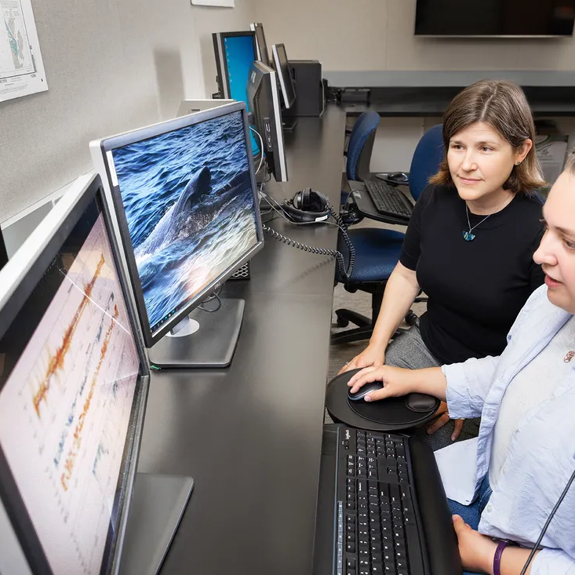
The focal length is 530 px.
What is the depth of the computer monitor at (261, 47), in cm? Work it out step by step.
Endpoints: (256, 22), (266, 64)
Real size ≈ 20.6 cm
Size in the image = sqrt((266 - 256)^2 + (64 - 22)^2) = 43 px
Depth = focal length * real size / size in the image = 530 * 20.6 / 43 = 253.9 cm
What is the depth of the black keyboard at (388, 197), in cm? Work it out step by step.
Endpoints: (365, 185), (412, 208)
Real size ≈ 22.4 cm
Size in the image = sqrt((412 - 365)^2 + (208 - 185)^2) = 52 px
Depth = focal length * real size / size in the image = 530 * 22.4 / 52 = 228.3 cm
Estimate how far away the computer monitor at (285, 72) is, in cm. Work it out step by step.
Endpoints: (275, 43), (291, 107)
Real size ≈ 37.9 cm
Size in the image = sqrt((291 - 275)^2 + (107 - 43)^2) = 66 px
Depth = focal length * real size / size in the image = 530 * 37.9 / 66 = 304.3 cm
